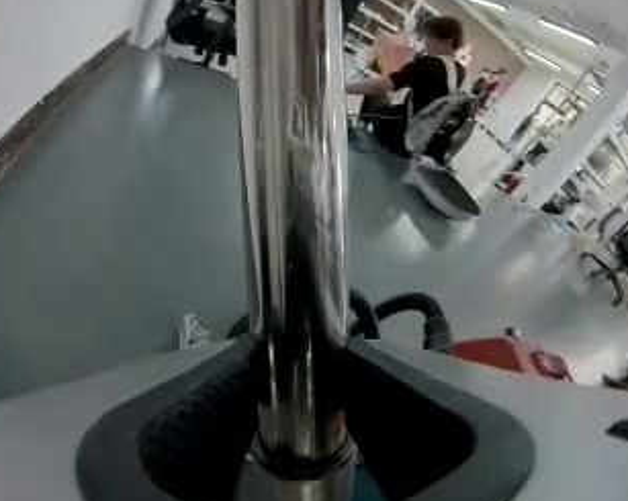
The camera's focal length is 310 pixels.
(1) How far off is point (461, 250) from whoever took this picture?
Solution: About 142.2cm.
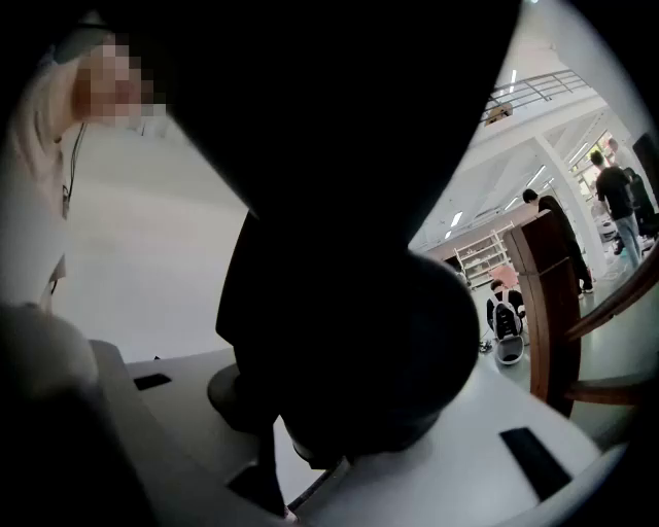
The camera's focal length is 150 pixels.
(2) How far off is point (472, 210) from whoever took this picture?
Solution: About 389.8cm.
